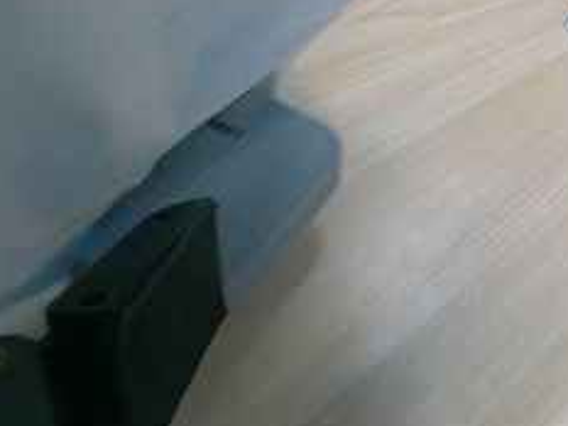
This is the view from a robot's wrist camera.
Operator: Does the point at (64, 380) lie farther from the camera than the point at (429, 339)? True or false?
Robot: false
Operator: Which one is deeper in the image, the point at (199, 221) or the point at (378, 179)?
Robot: the point at (378, 179)
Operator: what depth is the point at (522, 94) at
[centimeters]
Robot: about 20.7 cm
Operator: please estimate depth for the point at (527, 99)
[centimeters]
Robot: about 20.6 cm
